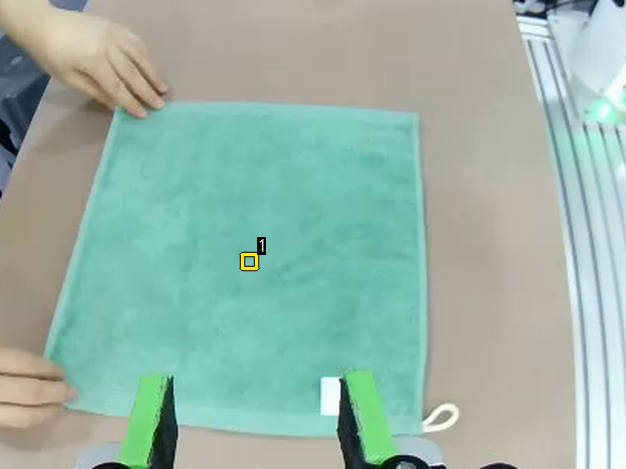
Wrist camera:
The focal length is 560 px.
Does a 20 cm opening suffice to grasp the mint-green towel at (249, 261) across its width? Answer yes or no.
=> no
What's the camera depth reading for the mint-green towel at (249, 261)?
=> 50.6 cm
